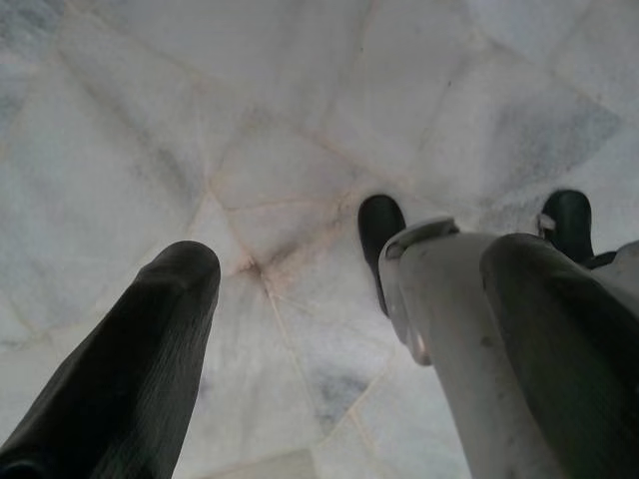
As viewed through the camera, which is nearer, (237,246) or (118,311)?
(118,311)

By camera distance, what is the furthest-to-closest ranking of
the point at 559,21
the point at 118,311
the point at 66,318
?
the point at 66,318, the point at 559,21, the point at 118,311

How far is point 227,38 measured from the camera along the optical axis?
22.18 inches

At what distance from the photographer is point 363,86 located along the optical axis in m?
0.568

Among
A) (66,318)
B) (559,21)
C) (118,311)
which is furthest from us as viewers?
(66,318)

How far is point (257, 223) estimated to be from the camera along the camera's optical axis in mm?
591

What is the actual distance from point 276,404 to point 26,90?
586mm

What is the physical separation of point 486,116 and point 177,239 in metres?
0.479

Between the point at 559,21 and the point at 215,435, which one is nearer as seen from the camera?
the point at 559,21

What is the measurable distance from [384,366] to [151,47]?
0.574 meters

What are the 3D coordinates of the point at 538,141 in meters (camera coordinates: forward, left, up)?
(0.574, -0.307, 0.139)

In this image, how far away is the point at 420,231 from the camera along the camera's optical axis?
0.309 meters

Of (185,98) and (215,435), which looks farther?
(215,435)

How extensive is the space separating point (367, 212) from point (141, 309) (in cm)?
51.8

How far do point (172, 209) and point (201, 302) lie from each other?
54.6cm

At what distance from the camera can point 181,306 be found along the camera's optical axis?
7.4 cm

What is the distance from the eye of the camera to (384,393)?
2.026ft

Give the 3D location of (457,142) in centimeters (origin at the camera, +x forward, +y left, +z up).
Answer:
(57.6, -19.2, 13.7)

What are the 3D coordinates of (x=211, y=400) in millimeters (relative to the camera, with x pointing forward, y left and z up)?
(625, 172, -250)

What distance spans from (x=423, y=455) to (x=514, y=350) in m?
0.637

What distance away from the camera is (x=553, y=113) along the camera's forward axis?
1.868 feet

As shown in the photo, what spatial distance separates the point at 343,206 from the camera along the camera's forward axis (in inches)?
23.11

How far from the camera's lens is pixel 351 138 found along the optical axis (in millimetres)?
576
